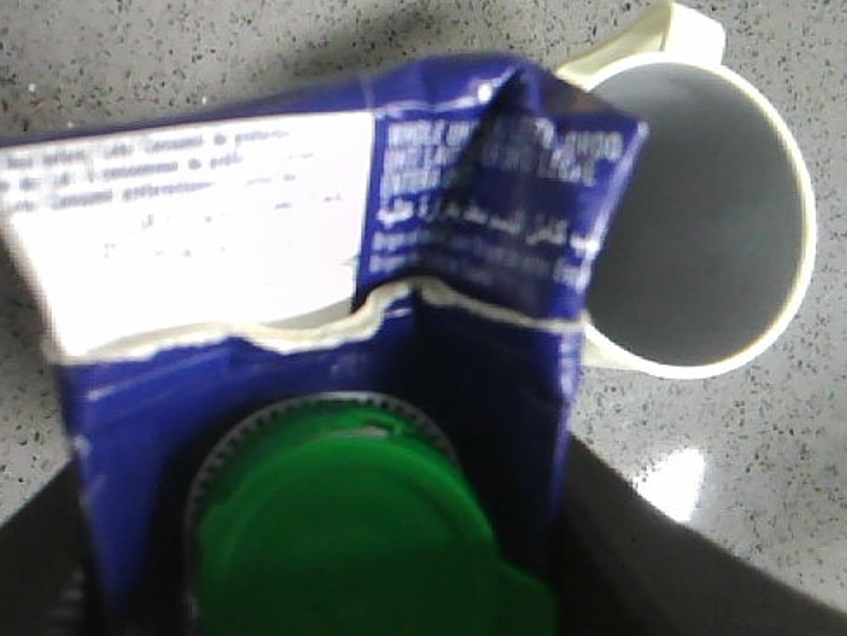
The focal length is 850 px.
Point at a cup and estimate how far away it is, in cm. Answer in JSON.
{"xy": [702, 270], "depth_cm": 25.7}
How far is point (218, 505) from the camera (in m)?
0.076
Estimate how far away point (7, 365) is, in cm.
26.9
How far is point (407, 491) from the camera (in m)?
0.077
